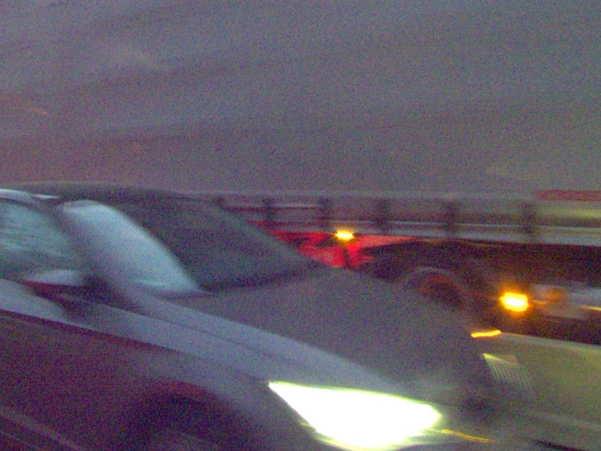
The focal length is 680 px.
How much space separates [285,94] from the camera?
5951 mm

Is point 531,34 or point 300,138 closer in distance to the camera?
point 531,34

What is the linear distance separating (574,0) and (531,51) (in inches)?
15.8

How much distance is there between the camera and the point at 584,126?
486 centimetres

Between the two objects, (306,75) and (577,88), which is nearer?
(577,88)

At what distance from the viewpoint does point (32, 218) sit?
17.0ft

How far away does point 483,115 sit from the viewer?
5.14 metres

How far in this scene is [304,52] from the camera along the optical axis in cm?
578

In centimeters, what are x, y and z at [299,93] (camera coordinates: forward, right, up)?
(587, -2, 111)

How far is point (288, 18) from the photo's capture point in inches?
231

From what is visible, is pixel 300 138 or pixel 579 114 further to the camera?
pixel 300 138

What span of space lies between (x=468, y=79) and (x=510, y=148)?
1.85ft

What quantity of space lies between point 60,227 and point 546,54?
3.69 metres

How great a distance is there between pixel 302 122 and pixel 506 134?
1628mm

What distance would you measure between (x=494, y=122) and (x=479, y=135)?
13cm

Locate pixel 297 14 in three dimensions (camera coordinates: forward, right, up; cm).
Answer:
(579, -3, 176)

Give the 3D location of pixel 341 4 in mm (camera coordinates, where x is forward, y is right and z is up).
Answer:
(5665, 334, 1790)

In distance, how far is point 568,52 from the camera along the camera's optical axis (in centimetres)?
484

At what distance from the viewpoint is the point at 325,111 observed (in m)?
5.77

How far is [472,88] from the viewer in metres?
5.16

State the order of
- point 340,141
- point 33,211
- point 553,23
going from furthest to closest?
point 340,141
point 33,211
point 553,23

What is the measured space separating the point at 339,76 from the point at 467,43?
1.03m

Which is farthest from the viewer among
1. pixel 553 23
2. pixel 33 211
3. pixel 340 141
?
pixel 340 141
